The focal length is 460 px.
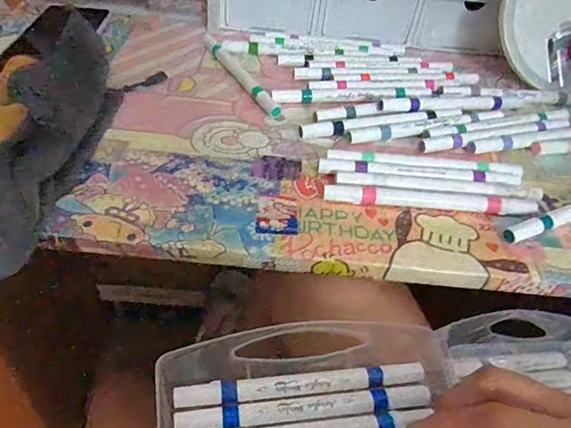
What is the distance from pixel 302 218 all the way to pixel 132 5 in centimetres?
39.4

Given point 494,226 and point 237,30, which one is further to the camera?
point 237,30

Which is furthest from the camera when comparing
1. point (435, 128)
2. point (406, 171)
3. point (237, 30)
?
point (237, 30)

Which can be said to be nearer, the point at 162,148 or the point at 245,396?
the point at 245,396

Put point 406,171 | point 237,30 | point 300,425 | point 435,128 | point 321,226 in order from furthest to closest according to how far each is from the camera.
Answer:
point 237,30, point 435,128, point 406,171, point 321,226, point 300,425

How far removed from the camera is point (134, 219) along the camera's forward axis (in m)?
0.32

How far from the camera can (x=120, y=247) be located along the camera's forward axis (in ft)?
1.01

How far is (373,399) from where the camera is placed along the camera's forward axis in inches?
11.87

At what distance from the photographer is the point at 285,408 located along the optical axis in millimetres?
292

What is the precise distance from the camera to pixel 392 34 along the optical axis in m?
0.55

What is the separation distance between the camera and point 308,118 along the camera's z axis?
429 mm

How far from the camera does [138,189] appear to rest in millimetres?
341

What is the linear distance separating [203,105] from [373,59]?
203mm

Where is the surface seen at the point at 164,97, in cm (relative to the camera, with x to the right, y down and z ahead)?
(-11.5, -11.1, 43.2)

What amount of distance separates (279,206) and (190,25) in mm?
334

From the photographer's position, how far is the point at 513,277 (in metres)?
0.32

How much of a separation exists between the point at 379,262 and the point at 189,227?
0.13 meters

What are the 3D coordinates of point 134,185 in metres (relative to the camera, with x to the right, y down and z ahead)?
(-0.114, -0.022, 0.344)

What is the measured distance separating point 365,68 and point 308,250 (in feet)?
0.85

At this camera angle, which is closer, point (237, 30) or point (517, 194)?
point (517, 194)

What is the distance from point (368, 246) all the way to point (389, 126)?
13.9cm

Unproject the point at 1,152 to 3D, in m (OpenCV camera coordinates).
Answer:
(-0.187, -0.041, 0.298)

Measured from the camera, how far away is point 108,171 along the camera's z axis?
13.82 inches
